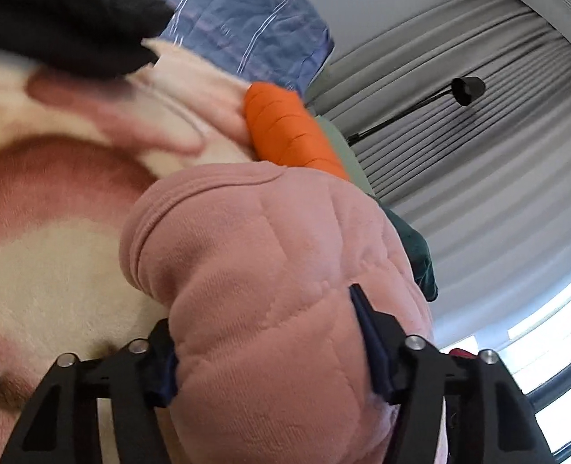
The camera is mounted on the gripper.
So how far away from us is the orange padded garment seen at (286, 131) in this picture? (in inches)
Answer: 16 inches
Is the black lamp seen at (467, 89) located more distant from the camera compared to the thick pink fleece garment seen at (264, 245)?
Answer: yep
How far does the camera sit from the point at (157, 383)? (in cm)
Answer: 7 centimetres
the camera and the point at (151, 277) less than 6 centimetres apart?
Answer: nope
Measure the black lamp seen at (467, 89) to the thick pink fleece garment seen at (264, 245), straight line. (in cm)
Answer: 118 centimetres
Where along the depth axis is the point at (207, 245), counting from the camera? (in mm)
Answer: 90 millimetres
